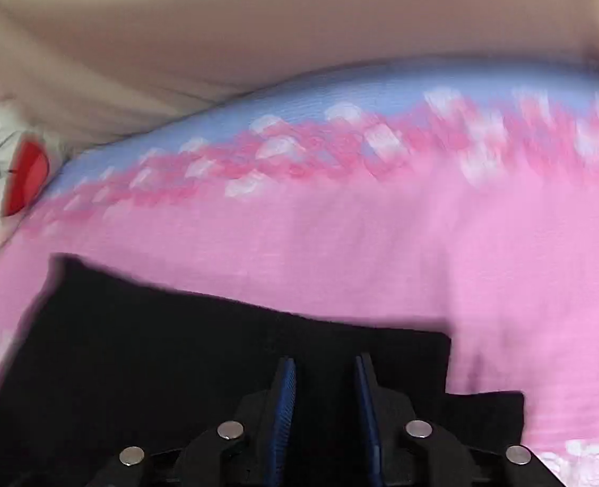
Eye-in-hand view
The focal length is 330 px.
Of the point at [449, 213] and the point at [324, 325], the camera is farther from the point at [449, 213].
Of the point at [320, 172] and the point at [287, 149], the camera is farther from the point at [287, 149].
Of the point at [367, 314] and the point at [290, 172], the camera is farther from the point at [290, 172].
The point at [579, 210] sits 16 cm from the camera.
A straight line from the point at [290, 172] to the point at [324, 325] would be 17 cm long.
